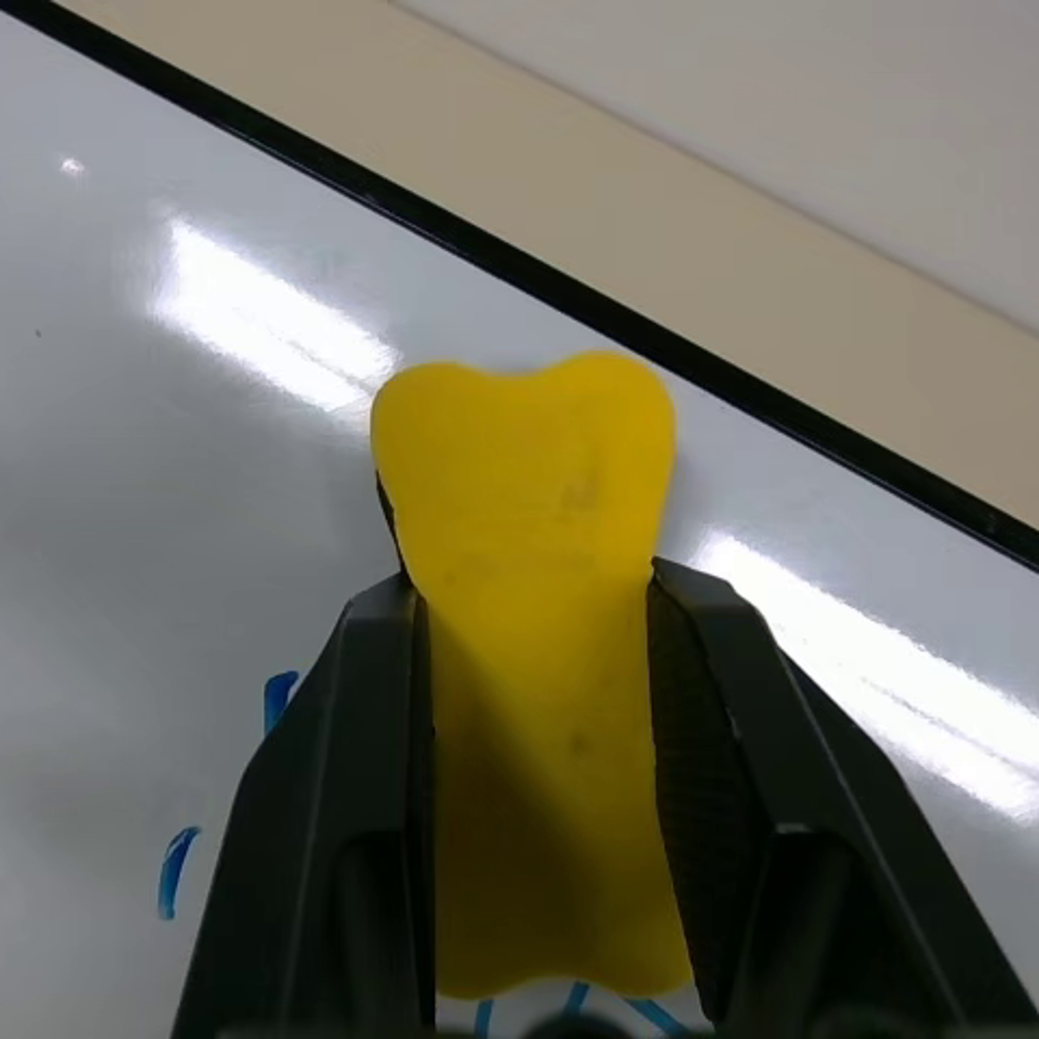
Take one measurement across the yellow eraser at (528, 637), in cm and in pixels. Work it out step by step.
True size ≈ 6.6 cm
Endpoints: (521, 373), (539, 978)
Size in the image = √((539 − 521)² + (978 − 373)²) = 605 px
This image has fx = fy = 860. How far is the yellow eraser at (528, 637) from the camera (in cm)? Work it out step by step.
Depth = focal length × true size / size in the image = 860 × 6.6 / 605 = 9.4 cm
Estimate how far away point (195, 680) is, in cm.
11.1
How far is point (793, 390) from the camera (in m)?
0.112
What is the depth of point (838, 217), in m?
0.116
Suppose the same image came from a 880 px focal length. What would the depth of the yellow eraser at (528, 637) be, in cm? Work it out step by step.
Depth = focal length × true size / size in the image = 880 × 6.6 / 605 = 9.6 cm
